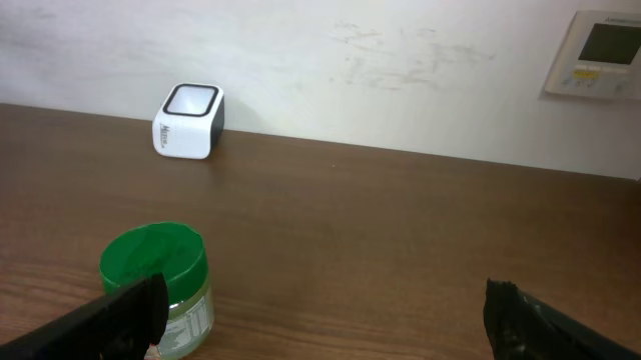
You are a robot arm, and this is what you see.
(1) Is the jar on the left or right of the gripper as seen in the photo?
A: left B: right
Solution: A: left
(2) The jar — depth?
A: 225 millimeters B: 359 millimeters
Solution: A: 225 millimeters
